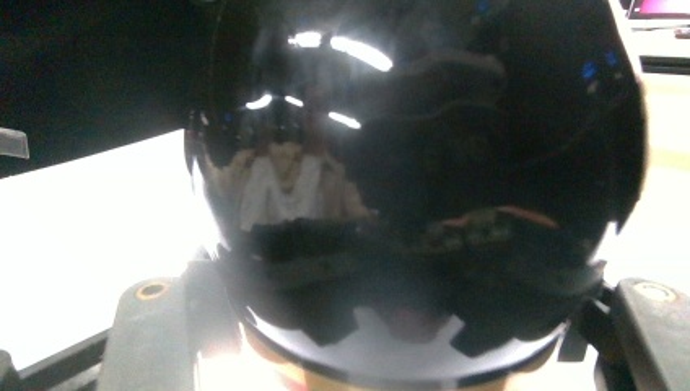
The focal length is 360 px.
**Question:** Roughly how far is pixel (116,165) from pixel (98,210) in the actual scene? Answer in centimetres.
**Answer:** 13.5 cm

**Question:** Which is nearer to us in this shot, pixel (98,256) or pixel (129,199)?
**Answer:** Pixel (98,256)

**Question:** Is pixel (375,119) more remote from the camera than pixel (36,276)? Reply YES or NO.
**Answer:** NO

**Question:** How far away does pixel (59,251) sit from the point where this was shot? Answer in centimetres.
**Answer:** 31.8 cm

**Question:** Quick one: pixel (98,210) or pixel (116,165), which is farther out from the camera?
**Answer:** Pixel (116,165)

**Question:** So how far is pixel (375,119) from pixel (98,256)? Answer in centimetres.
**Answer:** 34.5 cm

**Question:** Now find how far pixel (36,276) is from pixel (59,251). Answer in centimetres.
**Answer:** 3.2 cm

